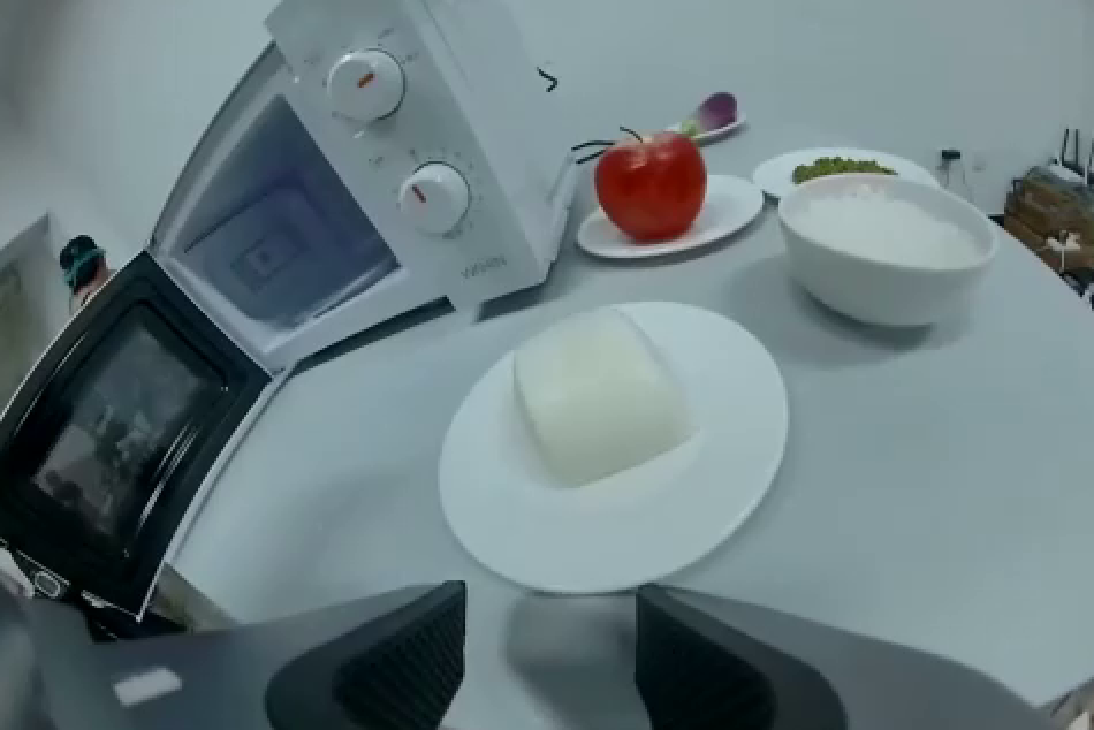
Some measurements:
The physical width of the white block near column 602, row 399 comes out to 6 cm.
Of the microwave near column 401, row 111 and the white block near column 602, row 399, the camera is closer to the white block.
